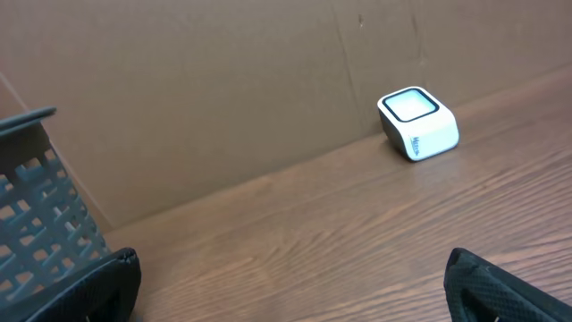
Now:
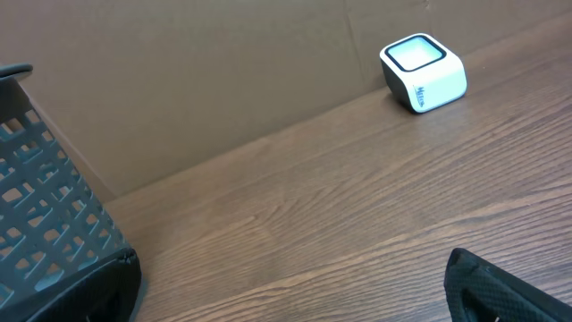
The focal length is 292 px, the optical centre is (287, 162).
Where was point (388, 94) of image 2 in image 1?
[385, 140]
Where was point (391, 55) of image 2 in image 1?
[387, 105]
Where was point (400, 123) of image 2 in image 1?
[397, 170]
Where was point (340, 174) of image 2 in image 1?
[338, 218]
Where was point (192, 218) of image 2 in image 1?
[190, 255]
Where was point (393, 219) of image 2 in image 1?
[390, 267]
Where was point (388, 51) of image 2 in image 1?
[385, 101]
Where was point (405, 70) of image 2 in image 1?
[401, 120]
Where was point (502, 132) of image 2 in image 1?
[493, 185]
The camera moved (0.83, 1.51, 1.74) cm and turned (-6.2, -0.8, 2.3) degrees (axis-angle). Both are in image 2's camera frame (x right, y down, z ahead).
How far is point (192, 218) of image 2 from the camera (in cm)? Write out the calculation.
Same point in image 1: (190, 255)
Lens distortion: small
Without the rotation = (190, 255) rotated by (6.2, 0.8, -2.3) degrees = (200, 224)
Shift in x = 200 - 192 = 8 px, too small to triangulate
Depth by eye ≈ 47.4 cm
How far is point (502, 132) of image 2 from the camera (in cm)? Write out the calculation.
Same point in image 1: (493, 185)
Lens distortion: small
Without the rotation = (493, 185) rotated by (6.2, 0.8, -2.3) degrees = (499, 145)
Shift in y = 145 - 132 = 13 px
Pixels from centre = 145 - 162 = -17 px
Depth = (focal length * move down - pixels from centre * move ahead) / shift = (292 * 1.51 - (-17) * 1.74) / 13 = (440.92 - (-29.58)) / 13 = 470.5 / 13 = 36.2 cm
